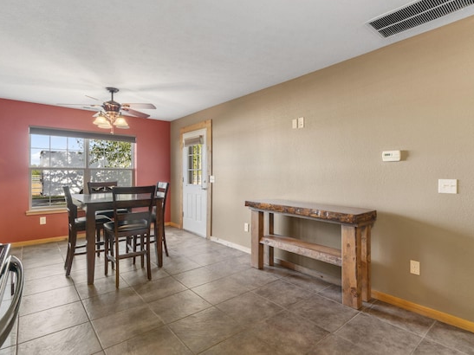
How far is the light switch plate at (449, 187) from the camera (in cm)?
214.8
